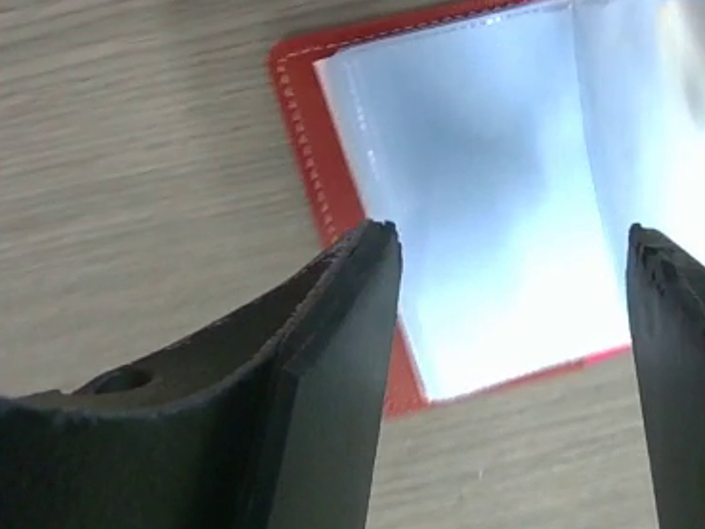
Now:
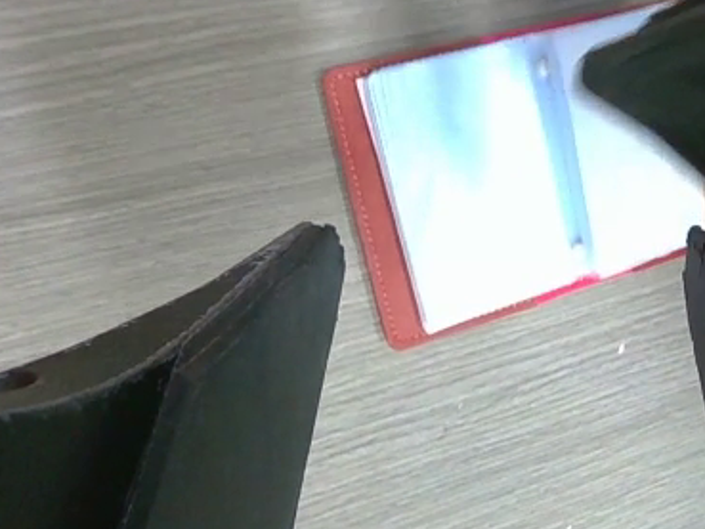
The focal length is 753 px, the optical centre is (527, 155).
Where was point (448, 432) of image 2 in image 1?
[464, 501]
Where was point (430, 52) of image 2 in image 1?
[419, 20]
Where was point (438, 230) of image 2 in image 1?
[445, 267]
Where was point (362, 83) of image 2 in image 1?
[323, 67]
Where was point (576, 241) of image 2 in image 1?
hidden
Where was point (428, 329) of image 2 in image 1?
[429, 394]
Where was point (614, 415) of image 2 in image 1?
hidden
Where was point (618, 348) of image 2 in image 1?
hidden
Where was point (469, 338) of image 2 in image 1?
[491, 398]
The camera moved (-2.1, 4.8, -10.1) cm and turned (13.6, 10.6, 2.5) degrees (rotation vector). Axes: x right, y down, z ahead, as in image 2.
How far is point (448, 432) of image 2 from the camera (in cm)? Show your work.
Same point in image 1: (464, 501)
Lens distortion: small
Corrected for the turn = (464, 501) rotated by (-13.6, -10.6, -2.5) degrees = (320, 774)
Shift in y = 774 - 432 = 342 px
Pixels from centre = 774 - 155 = 619 px
Depth = (focal length * move down - pixels from centre * move ahead) / shift = (753 * 4.8 - 619 * (-10.1)) / 342 = (3614.4 - (-6251.9)) / 342 = 9866.3 / 342 = 28.8 cm
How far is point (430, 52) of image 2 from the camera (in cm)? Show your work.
Same point in image 1: (419, 20)
Lens distortion: small
Corrected for the turn = (419, 20) rotated by (-13.6, -10.6, -2.5) degrees = (271, 207)
Shift in x = 271 - 430 = -159 px
Pixels from centre = 271 - 527 = -256 px
Depth = (focal length * move right - pixels from centre * move ahead) / shift = (753 * (-2.1) - (-256) * (-10.1)) / (-159) = (-1581.3 - 2585.6) / (-159) = -4166.9 / (-159) = 26.2 cm
